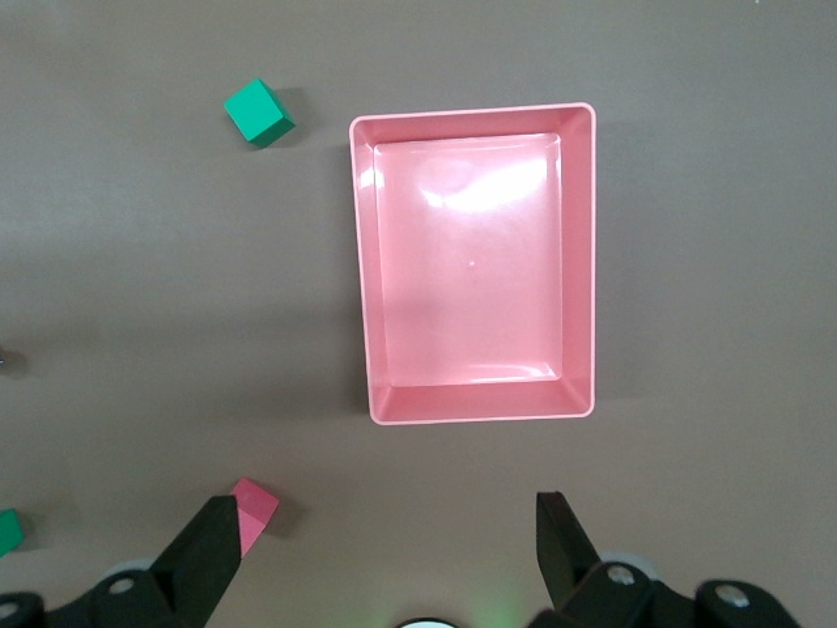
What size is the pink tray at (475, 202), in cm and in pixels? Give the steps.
Physical size ≈ 32.5 cm
Endpoints: (471, 111), (489, 419)
Apparent size = √((489 − 471)² + (419 − 111)²) = 309 px
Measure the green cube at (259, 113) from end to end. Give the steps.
Physical size ≈ 5.3 cm
Endpoints: (239, 128), (279, 100)
Apparent size = √((279 − 239)² + (128 − 100)²) = 49 px
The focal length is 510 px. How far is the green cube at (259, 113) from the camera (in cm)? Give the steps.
Depth = focal length × physical size ÷ apparent size = 510 × 5.3 ÷ 49 = 55.2 cm
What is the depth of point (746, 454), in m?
0.65
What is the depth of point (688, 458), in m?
0.65
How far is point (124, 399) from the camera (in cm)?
66.5
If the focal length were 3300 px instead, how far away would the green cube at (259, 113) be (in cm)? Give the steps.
Depth = focal length × physical size ÷ apparent size = 3300 × 5.3 ÷ 49 = 356.9 cm
